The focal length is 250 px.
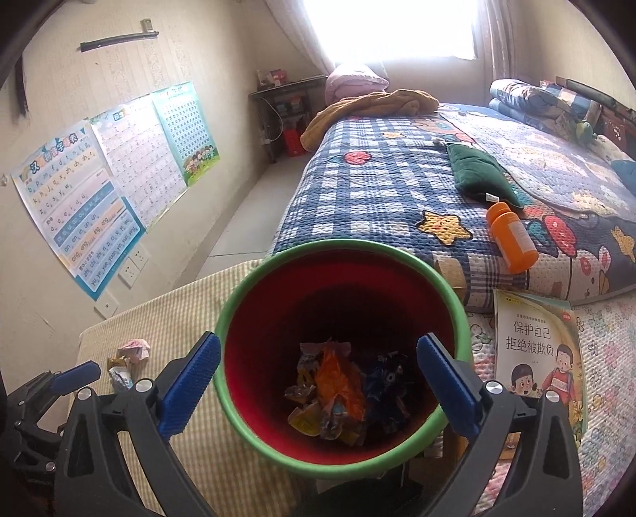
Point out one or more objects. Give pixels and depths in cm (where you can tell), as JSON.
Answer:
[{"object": "bed", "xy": [382, 191], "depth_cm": 46.9}, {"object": "book", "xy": [537, 350]}, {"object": "bin", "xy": [453, 302], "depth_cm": 18.8}]

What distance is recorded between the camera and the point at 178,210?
1.083 meters

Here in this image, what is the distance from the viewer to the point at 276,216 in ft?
4.747

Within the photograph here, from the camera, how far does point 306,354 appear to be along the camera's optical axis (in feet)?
1.089

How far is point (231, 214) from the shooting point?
60.99 inches

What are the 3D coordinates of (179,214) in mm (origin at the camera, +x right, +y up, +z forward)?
(-714, 276, 1098)

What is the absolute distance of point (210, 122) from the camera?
4.185ft

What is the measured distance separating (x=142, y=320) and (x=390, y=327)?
48.4 centimetres

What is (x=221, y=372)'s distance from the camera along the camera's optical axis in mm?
213

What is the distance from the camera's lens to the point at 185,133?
1.069m

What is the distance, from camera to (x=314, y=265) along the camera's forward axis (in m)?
0.299

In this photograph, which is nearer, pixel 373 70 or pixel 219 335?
pixel 219 335

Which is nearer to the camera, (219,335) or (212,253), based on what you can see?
(219,335)

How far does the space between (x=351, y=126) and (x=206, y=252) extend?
1.017 m

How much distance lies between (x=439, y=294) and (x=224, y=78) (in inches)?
78.85

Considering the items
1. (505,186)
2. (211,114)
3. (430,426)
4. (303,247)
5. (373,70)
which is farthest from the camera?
(373,70)

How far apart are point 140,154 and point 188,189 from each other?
374 millimetres

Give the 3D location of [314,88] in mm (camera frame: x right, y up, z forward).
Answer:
(-36, 1757, 1920)
